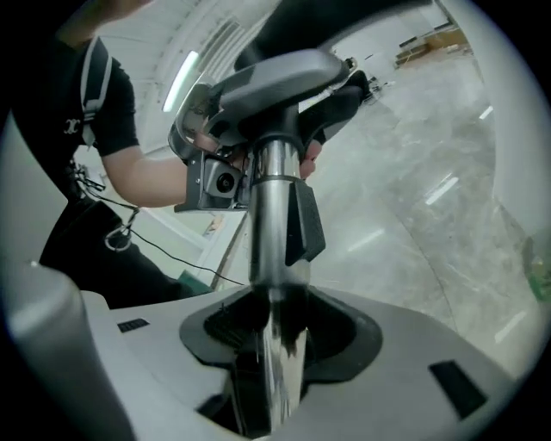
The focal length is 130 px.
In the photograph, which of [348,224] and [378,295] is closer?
[378,295]

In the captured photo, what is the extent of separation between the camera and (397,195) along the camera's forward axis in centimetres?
40.0

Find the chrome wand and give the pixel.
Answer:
(271, 216)

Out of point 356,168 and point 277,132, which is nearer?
point 277,132

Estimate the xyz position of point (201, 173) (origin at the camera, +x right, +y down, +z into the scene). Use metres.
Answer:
(-0.075, -0.048, 0.113)

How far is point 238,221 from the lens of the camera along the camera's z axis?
9.288 ft

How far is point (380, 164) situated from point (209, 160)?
0.796 m

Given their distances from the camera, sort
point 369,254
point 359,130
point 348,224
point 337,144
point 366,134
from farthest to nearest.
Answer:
point 337,144 > point 359,130 > point 366,134 > point 348,224 > point 369,254

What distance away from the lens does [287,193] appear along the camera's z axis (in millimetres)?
95

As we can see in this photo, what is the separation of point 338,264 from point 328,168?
90.8cm

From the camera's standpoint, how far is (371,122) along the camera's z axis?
2.859ft

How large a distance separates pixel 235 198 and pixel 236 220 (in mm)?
2812

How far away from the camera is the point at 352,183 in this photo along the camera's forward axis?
0.677 meters

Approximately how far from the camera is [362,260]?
395mm

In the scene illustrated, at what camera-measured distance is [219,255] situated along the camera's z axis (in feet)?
6.986

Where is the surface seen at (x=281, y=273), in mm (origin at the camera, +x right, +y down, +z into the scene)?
(2, 37, 91)

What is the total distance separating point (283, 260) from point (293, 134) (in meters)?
0.106

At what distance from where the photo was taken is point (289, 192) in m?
0.095
